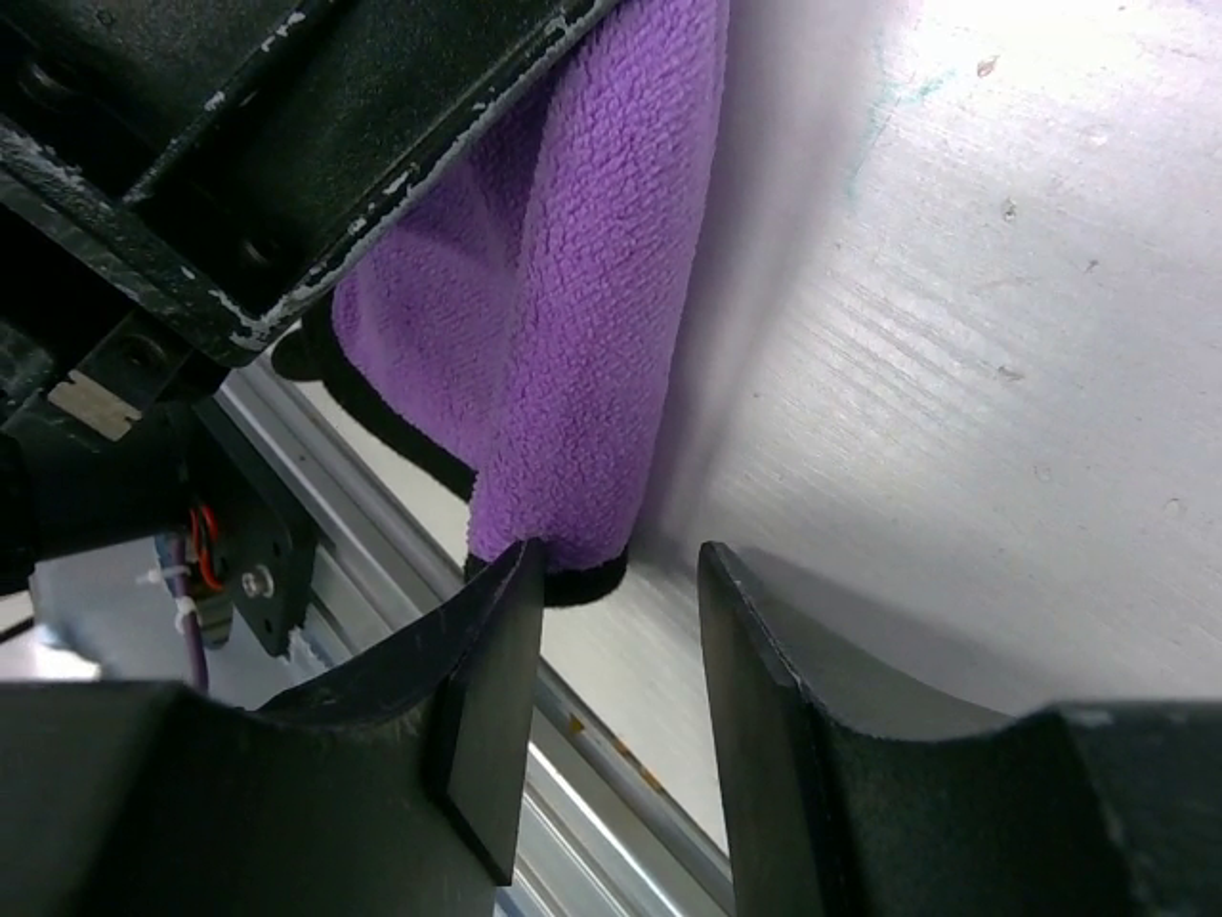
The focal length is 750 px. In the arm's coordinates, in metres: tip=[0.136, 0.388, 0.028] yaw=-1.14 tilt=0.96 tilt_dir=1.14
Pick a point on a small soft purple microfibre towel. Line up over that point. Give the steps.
Small soft purple microfibre towel: pixel (566, 190)
Spot straight below the gripper: (621, 560)
Error right in the picture ≈ 0.008 m (as if seen from straight overhead; perspective puts the point's pixel left of the landing spot)
Error up in the picture ≈ 0.067 m
Picture right, in the arm's axes = (cos(yaw), sin(yaw)) = (cos(-1.14), sin(-1.14)) = (0.418, -0.909)
Picture up, in the arm's axes = (-sin(yaw), cos(yaw)) = (0.909, 0.418)
Move = error right × picture right + error up × picture up = 0.008 × (0.418, -0.909) + 0.067 × (0.909, 0.418) = (0.064, 0.021) m
Target = tip + move = (0.136, 0.388) + (0.064, 0.021) = (0.200, 0.409) m
Length of the move = √(0.064² + 0.021²) = 0.067 m
Already lined up (within 0.02 m)? 0.067 ≥ 0.02, so no
